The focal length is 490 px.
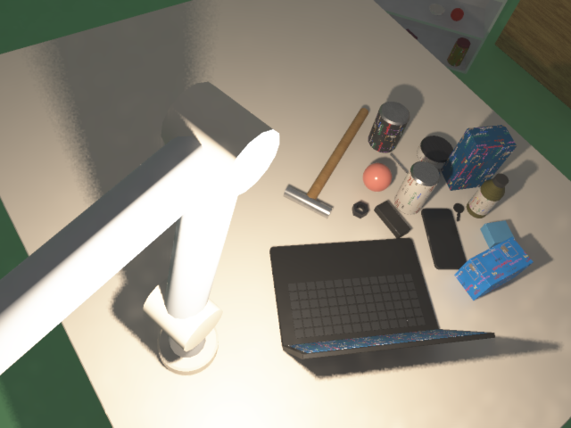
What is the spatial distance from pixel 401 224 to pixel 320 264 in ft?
0.693

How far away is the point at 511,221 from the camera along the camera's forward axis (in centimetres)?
114.3

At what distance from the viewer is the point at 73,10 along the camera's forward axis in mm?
2486

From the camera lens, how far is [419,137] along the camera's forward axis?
4.100 ft

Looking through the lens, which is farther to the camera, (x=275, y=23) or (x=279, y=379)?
(x=275, y=23)

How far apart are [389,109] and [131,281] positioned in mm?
680

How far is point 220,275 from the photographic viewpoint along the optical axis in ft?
3.231

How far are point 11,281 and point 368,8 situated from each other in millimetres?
1379

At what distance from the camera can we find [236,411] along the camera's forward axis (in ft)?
2.801

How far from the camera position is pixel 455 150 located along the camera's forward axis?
3.691 ft

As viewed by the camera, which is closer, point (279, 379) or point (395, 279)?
point (279, 379)

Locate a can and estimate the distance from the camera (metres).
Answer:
(434,151), 1.184 metres

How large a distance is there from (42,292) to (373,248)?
73.7 cm

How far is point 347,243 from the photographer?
104.4 cm

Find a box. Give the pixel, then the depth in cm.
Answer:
[492, 267], 97.7 cm

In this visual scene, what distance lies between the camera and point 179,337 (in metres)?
0.713

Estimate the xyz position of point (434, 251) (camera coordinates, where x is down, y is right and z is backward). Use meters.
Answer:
(0.083, 0.328, -1.064)

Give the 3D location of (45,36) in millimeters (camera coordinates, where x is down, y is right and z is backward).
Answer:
(-845, -1140, -2367)

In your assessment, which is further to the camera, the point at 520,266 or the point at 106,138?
the point at 106,138

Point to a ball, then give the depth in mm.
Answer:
(376, 176), 1089 mm

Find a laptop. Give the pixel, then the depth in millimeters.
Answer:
(355,299), 978 millimeters
